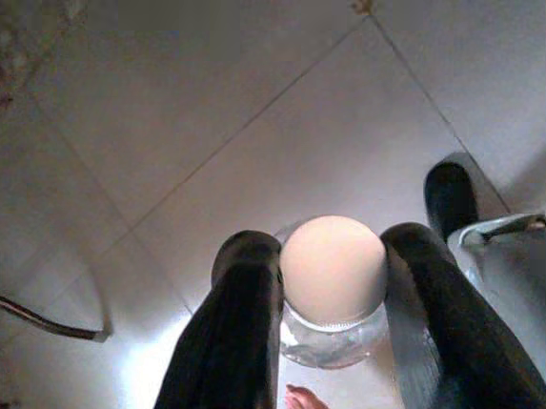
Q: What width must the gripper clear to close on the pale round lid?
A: The pale round lid has a width of 0.9in.
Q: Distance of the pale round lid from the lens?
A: The distance between the lens and the pale round lid is 3.5in.
